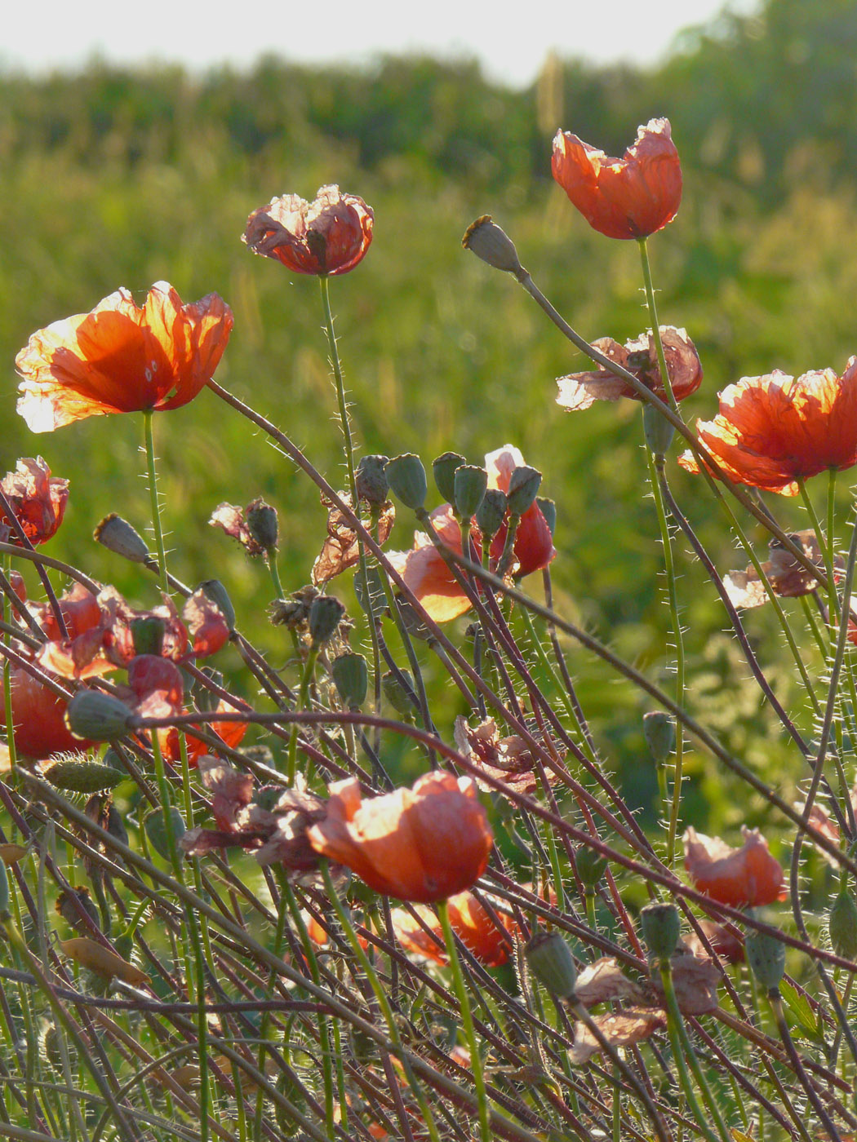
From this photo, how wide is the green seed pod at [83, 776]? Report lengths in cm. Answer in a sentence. Width-wise, the green seed pod at [83, 776] comes in at 0.7 centimeters.
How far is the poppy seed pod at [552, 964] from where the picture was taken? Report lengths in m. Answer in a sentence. In this image, the depth of the poppy seed pod at [552, 964] is roughly 0.423 meters.
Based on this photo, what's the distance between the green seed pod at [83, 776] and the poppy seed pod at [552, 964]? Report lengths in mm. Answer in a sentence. Measured point to point, the green seed pod at [83, 776] and the poppy seed pod at [552, 964] are 133 millimeters apart.
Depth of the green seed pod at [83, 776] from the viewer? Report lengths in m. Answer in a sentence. From the lens, the green seed pod at [83, 776] is about 0.483 meters away.
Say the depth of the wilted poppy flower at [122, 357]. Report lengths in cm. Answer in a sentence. Relative to the camera, the wilted poppy flower at [122, 357] sits at a depth of 52.4 centimeters.
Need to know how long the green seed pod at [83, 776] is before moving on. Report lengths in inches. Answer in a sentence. Measured along its longest side, the green seed pod at [83, 776] is about 0.8 inches.
